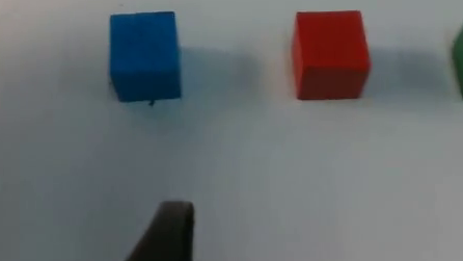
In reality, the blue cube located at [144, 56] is 5.0 cm wide.
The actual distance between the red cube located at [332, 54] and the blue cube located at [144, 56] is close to 13.4 cm.
